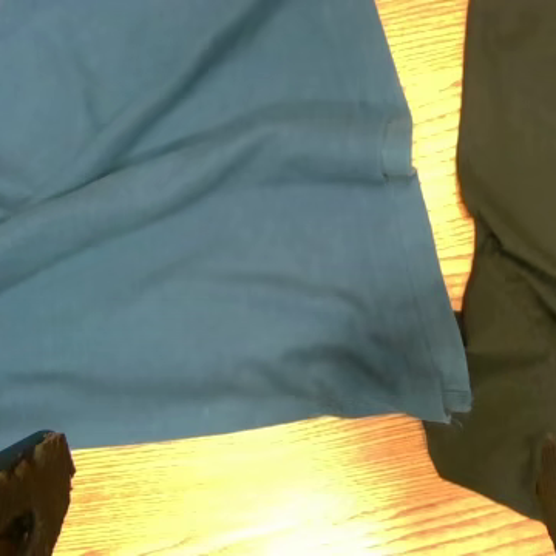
From the lens, the cloth at pixel (127, 264) is about 36 centimeters away.
To be level with the black garment at pixel (545, 325), the gripper must still advance 21 centimeters.
The lateral correction needed for the cloth at pixel (127, 264) is to the left.
Measured left/right from the fingertips, the black garment at pixel (545, 325) sits 15 centimeters right.
